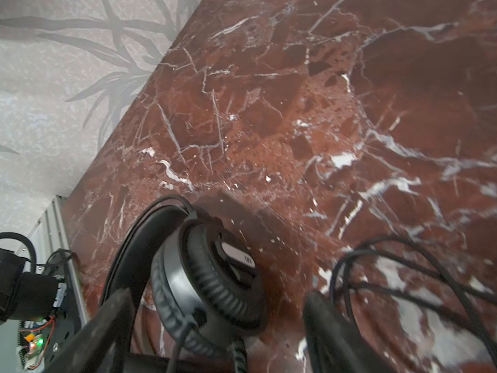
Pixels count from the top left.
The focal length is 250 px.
Gripper needs to line up with the headphones at (179, 251). Right or left? Format: JSON
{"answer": "left"}

Given a maximum fingertip travel of 5 centimeters, is the earcup at (197, 344) within reach of the gripper? Format: JSON
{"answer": false}

To reach the headphones at (179, 251) in this image, which way should the earcup at (197, 344) go vertically? Format: JSON
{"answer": "up"}

